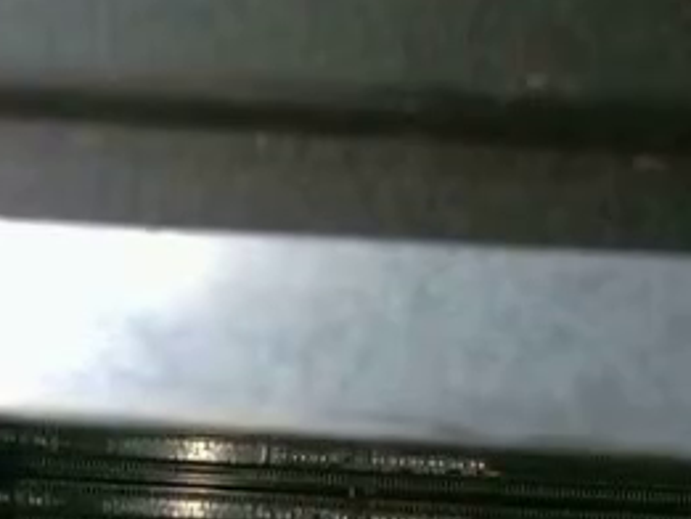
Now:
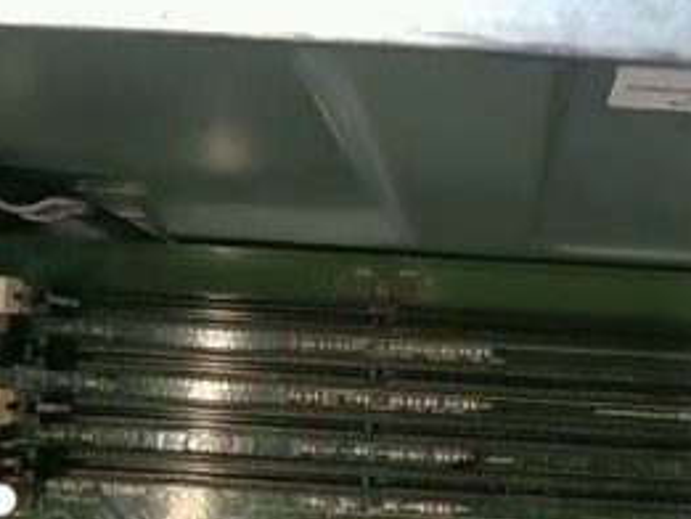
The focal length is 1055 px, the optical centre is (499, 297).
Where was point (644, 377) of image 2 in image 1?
[659, 494]
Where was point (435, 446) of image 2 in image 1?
out of view
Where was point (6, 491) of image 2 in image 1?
out of view
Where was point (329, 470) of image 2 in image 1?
out of view
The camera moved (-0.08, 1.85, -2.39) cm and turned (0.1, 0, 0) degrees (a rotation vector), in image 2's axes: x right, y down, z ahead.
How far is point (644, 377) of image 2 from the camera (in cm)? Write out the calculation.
In image 1: (659, 494)
Lens distortion: small
Without the rotation = (659, 494) rotated by (-0.1, 0, 0) degrees = (659, 496)
Parallax in y = 496 - 377 = 119 px
Pixels from centre = 496 - 297 = 199 px
Depth = (focal length * move down - pixels from centre * move ahead) / parallax = (1055 * 1.85 - 199 * (-2.39)) / 119 = (1951.75 - (-475.61)) / 119 = 2427.36 / 119 = 20.4 cm
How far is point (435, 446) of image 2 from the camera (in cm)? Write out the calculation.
In image 1: out of view, so can't triangulate
Depth by eye ~ 20.3 cm
